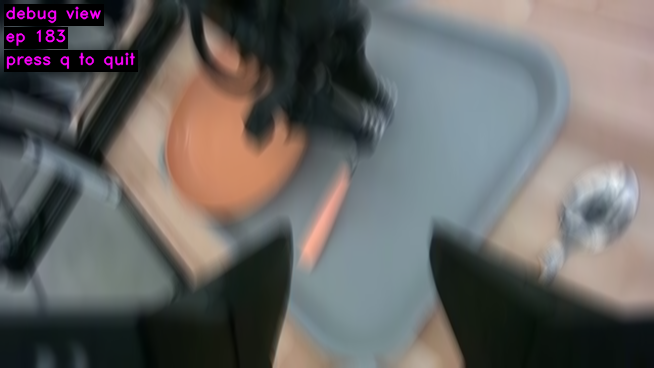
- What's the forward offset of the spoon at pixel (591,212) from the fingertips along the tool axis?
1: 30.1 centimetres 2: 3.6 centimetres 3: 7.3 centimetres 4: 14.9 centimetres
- 4
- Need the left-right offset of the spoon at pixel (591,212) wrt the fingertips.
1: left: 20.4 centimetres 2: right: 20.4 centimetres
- 2
